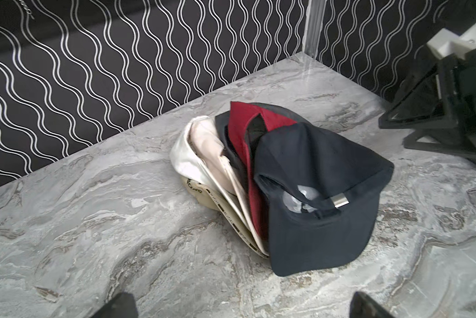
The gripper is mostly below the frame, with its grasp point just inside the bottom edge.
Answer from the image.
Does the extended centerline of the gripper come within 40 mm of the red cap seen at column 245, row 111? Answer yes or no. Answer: yes
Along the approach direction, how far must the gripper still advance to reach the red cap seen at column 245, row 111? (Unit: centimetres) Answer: 27.4
